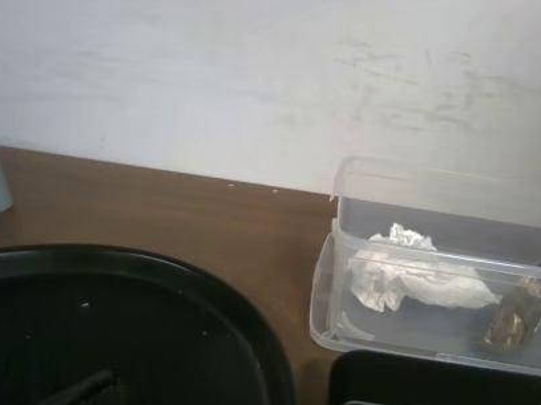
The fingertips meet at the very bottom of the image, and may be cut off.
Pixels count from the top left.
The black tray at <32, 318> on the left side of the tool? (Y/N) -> Y
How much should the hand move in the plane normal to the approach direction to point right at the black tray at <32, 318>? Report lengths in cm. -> 23 cm left, 13 cm down
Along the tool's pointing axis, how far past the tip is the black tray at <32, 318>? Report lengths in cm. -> approx. 21 cm
